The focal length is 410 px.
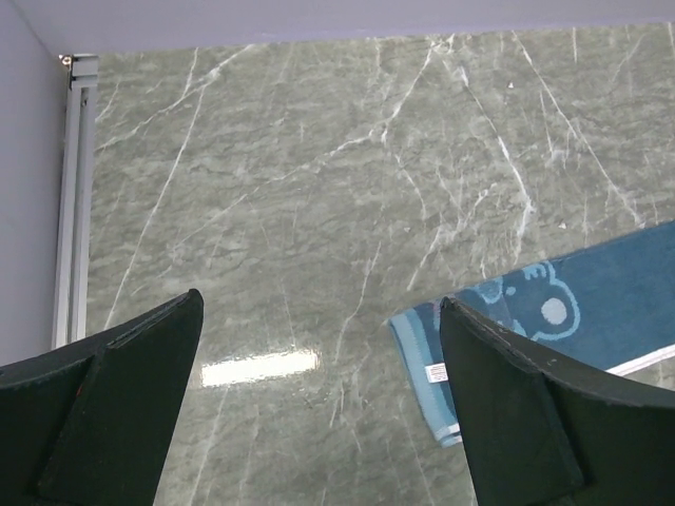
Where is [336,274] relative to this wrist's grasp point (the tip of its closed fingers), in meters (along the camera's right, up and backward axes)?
(0.007, -0.001, -0.268)

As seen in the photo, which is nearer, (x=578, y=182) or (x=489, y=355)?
(x=489, y=355)

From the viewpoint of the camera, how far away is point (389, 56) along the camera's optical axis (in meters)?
0.52

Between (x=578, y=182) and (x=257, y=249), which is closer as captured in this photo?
(x=257, y=249)

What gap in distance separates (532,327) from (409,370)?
0.13 metres

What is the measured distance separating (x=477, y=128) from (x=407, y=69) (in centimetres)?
11.6

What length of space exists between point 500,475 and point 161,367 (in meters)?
0.09

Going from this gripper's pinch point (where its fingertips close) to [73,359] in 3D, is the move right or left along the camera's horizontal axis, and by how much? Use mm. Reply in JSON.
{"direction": "left", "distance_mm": 48}

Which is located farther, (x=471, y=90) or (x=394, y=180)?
(x=471, y=90)

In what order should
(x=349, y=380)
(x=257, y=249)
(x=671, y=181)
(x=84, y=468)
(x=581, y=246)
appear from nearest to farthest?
1. (x=84, y=468)
2. (x=349, y=380)
3. (x=257, y=249)
4. (x=581, y=246)
5. (x=671, y=181)

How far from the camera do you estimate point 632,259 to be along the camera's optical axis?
449 mm

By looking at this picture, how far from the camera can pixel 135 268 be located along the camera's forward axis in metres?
0.40

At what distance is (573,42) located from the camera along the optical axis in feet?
1.83

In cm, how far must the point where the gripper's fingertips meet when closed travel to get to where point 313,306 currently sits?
25.8

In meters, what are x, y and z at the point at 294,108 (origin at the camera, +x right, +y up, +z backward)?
(-0.048, 0.173, -0.483)

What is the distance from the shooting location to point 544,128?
1.648ft

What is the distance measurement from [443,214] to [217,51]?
33.8cm

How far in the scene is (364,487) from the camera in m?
0.35

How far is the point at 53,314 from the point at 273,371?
0.23m

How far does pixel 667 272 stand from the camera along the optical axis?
448 millimetres

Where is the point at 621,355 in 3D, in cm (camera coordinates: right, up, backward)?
(28.7, -10.0, -41.0)

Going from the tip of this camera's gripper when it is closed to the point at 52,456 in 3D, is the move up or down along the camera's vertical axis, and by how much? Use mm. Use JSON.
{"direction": "down", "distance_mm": 18}

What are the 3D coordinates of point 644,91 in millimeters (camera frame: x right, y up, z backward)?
(406, 216, -537)

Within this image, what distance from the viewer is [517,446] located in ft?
0.28

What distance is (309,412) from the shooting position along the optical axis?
371 mm

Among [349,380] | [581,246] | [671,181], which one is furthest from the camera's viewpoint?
[671,181]

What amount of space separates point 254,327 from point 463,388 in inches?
11.65
